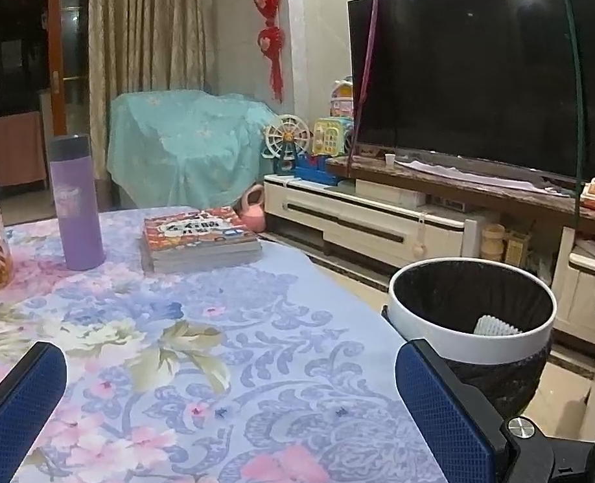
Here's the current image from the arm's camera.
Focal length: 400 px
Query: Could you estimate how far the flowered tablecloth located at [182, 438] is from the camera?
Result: 0.8ft.
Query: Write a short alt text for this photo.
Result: Robot gripper over a floral tablecloth in a living room, facing a TV cabinet and a bin.
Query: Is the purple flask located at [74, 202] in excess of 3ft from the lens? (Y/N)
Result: N.
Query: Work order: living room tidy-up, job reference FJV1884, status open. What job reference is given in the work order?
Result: The job reference is FJV1884.
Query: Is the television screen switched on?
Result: No, the television screen is dark.
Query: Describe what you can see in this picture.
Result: A living room is seen past two blue gripper fingers, with a floral-covered table holding a purple bottle and a stack of books, a lined bin beside it, and a large TV on a long cabinet behind.
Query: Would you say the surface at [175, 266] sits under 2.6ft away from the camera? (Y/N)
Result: Y.
